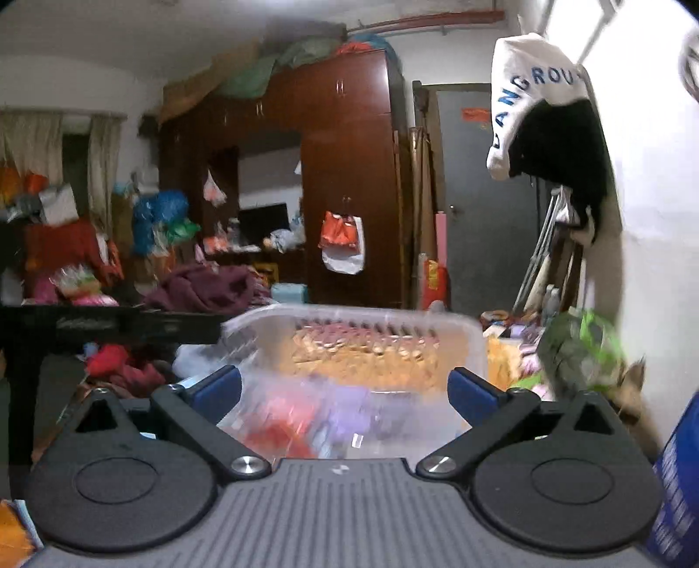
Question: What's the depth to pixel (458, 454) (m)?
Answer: The depth is 0.06 m.

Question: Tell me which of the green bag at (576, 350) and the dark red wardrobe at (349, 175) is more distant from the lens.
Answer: It would be the dark red wardrobe.

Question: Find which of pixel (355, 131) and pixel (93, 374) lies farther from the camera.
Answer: I think pixel (355, 131).

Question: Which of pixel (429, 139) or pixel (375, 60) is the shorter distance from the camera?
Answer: Pixel (375, 60).

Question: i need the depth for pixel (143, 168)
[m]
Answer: Its depth is about 3.10 m.

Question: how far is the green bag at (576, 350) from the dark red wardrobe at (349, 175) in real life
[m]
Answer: Best guess: 2.03 m.

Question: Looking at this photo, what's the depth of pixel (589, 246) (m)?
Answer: It's roughly 1.08 m from the lens.

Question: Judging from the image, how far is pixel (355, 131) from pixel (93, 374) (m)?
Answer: Straight line: 2.27 m.

